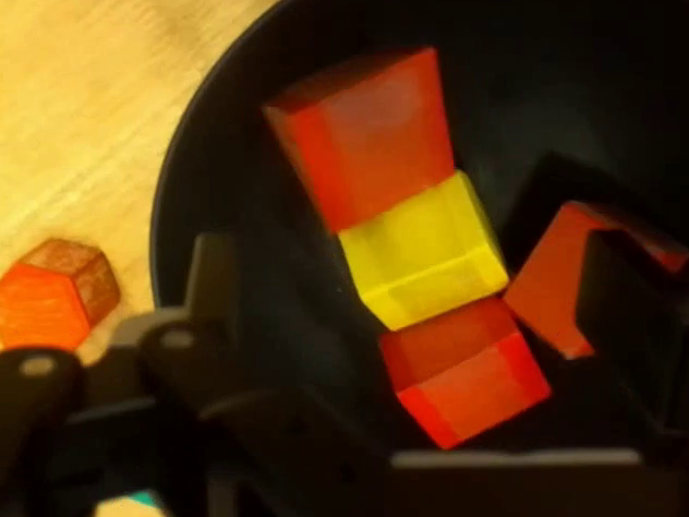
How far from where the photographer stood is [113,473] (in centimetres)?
10.7

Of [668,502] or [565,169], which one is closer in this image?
[668,502]

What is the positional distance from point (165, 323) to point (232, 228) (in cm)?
12.5

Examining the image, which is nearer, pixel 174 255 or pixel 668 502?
pixel 668 502

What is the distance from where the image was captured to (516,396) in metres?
0.238

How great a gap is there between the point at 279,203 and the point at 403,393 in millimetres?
71

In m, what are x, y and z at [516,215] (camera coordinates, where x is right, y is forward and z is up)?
(0.054, 0.260, 0.014)

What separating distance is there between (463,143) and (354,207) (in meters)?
0.056

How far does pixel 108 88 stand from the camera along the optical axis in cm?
26.9

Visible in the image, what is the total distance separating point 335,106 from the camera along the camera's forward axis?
0.200 meters

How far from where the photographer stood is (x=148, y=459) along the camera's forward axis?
0.109 m

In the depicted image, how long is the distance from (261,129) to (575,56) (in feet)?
0.304

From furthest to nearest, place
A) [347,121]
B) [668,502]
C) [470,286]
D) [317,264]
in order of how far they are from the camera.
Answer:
[317,264], [470,286], [347,121], [668,502]

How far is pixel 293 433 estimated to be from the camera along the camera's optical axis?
8.9 centimetres

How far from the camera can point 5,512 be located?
0.276 feet

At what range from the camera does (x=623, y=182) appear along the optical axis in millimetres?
248

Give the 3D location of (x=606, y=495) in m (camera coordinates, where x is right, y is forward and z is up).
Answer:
(0.028, 0.090, -0.025)

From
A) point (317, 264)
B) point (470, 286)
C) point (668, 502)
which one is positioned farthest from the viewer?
point (317, 264)

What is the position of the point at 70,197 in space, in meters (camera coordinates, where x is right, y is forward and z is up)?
(-0.099, 0.283, 0.022)

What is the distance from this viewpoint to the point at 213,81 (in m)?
0.205

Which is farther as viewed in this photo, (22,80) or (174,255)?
(22,80)

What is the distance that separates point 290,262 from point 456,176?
6.6 centimetres

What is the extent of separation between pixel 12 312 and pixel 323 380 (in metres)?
0.106
